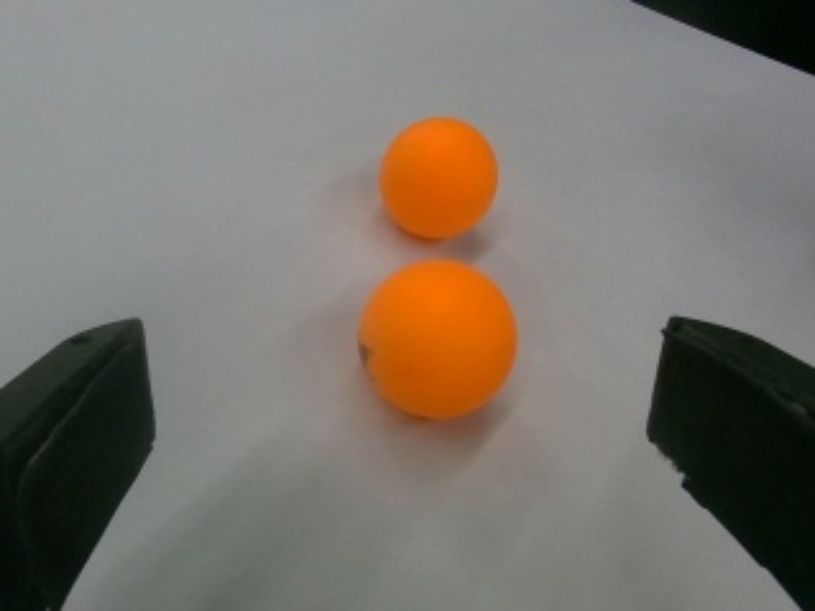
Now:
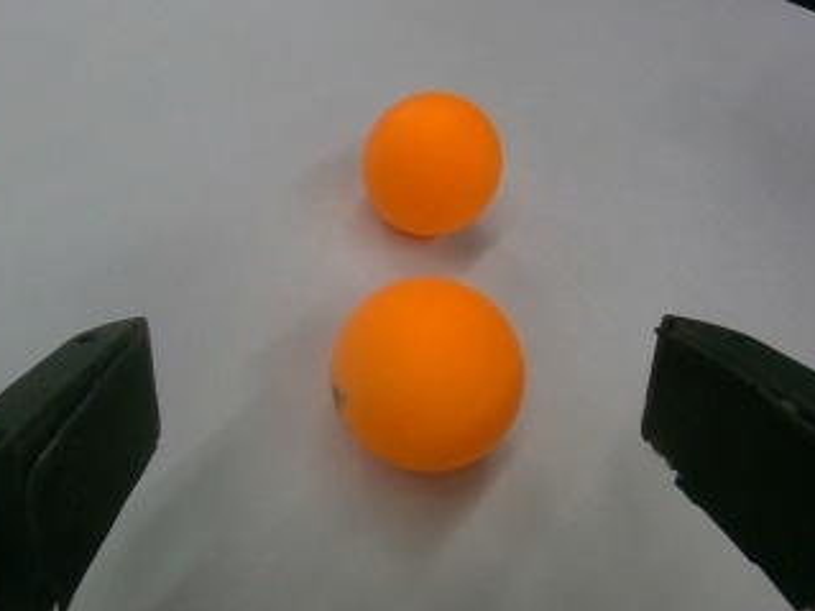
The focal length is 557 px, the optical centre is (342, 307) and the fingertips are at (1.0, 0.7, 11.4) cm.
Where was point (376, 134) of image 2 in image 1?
[391, 152]
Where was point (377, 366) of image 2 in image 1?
[400, 324]
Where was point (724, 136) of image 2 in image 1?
[693, 164]
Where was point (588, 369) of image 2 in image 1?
[574, 350]
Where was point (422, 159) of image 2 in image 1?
[432, 171]
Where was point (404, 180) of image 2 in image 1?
[416, 188]
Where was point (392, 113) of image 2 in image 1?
[404, 135]
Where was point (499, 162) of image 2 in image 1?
[497, 178]
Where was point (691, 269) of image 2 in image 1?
[663, 272]
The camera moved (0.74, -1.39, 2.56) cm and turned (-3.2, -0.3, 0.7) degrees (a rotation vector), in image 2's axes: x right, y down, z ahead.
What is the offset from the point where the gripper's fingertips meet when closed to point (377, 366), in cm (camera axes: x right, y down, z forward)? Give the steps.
Match in image 1: (400, 324)
Lens distortion: small
Without the rotation = (400, 324) rotated by (3.2, 0.3, -0.7) degrees = (403, 292)
Shift in y = 292 - 366 = -74 px
Pixels from centre = 292 - 307 = -15 px
Depth = (focal length · move down - pixels from centre · move ahead) / shift = (557 · (-1.39) - (-15) · 2.56) / (-74) = (-774.23 - (-38.4)) / (-74) = -735.83 / (-74) = 9.9 cm
Right of the camera = (x - centre x) · depth / focal length = (377 - 342) · 9.9 / 557 = 0.6 cm
Down from the camera = (y - centre y) · depth / focal length = (366 - 307) · 9.9 / 557 = 1.0 cm
From the fingertips = (right, down, depth) - fingertips = (0.6, 1.0, 9.9) - (1.0, 0.7, 11.4) = (-0.4, 0.3, -1.5) cm
Is that point where the fingertips would close? yes
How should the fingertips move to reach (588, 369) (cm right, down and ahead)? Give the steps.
Match in image 1: (574, 350)
Lens distortion: small
Without the rotation = (574, 350) rotated by (3.2, 0.3, -0.7) degrees = (577, 316)
Shift in y = 316 - 369 = -53 px
Pixels from centre = 316 - 307 = 9 px
Depth = (focal length · move down - pixels from centre · move ahead) / shift = (557 · (-1.39) - 9 · 2.56) / (-53) = (-774.23 - 23.04) / (-53) = -797.27 / (-53) = 15.0 cm
Right of the camera = (x - centre x) · depth / focal length = (588 - 342) · 15.0 / 557 = 6.6 cm
Down from the camera = (y - centre y) · depth / focal length = (369 - 307) · 15.0 / 557 = 1.7 cm
From the fingertips = (right, down, depth) - fingertips = (6.6, 1.7, 15.0) - (1.0, 0.7, 11.4) = (5.6, 1.0, 3.6) cm
Is that point where the fingertips would close? no
